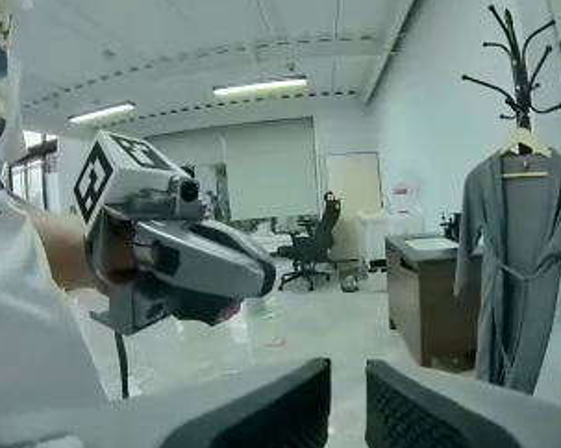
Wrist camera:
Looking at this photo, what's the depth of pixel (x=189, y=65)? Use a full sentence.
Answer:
Relative to the camera, pixel (x=189, y=65) sits at a depth of 3.186 meters.
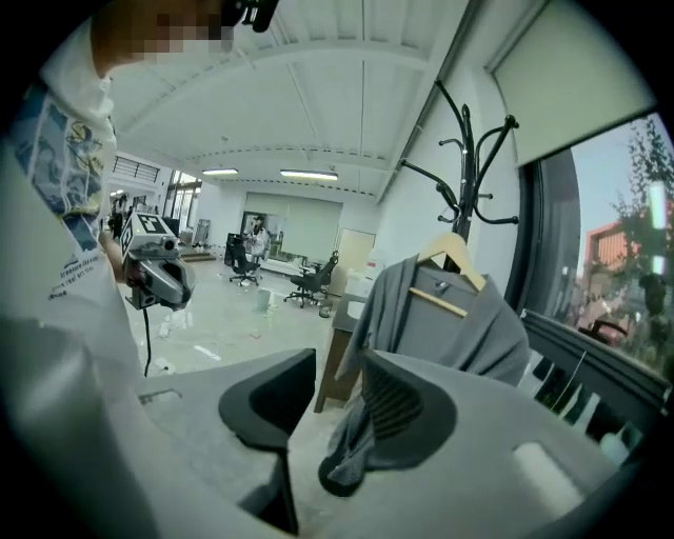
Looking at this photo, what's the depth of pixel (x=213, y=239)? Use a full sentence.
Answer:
Relative to the camera, pixel (x=213, y=239) sits at a depth of 4.402 meters.
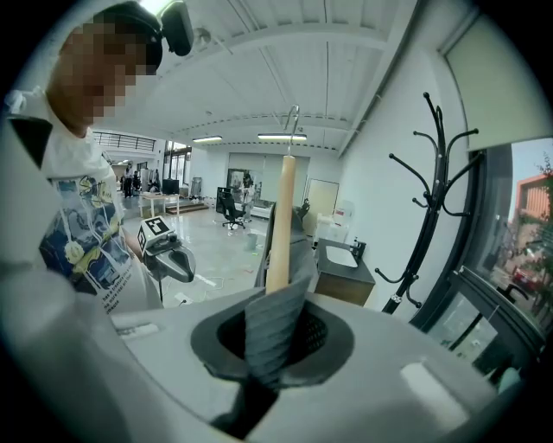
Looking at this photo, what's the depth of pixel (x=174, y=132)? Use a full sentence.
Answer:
Relative to the camera, pixel (x=174, y=132) sits at a depth of 3.232 meters.
